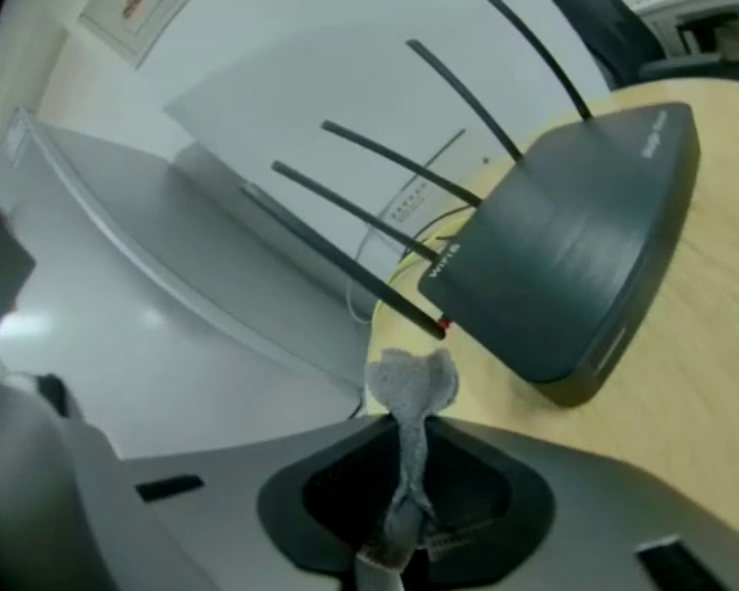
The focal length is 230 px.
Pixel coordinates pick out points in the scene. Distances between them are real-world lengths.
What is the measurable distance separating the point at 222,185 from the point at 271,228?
22.9cm

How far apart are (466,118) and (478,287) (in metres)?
0.505

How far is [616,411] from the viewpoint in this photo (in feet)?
0.218

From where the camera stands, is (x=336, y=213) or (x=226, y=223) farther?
(x=226, y=223)

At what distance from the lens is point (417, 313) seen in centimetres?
18.1

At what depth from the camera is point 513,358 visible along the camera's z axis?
9.7 cm

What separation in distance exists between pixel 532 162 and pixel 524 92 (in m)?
0.468

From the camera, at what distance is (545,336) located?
3.45 inches

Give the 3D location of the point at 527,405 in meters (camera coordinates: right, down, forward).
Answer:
(0.095, 0.069, 0.112)

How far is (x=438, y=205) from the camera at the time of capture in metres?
0.491

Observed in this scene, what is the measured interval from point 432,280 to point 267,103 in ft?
1.790

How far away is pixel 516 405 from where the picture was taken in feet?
0.388

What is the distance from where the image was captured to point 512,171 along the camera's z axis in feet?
0.666

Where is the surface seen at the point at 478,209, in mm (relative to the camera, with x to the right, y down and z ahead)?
(111, -91, 214)

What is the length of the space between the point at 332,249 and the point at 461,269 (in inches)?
4.10

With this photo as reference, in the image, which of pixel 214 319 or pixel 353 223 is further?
pixel 353 223

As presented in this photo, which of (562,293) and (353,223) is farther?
(353,223)

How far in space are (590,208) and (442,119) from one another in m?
0.476

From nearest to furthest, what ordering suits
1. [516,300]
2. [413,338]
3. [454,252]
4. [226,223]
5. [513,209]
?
[516,300] → [513,209] → [454,252] → [413,338] → [226,223]

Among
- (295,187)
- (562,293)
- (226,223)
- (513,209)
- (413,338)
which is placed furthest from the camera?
(226,223)

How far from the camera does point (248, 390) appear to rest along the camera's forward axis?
297 mm

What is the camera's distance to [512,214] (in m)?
0.162

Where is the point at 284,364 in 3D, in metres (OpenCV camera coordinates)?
(-0.114, 0.090, 0.300)
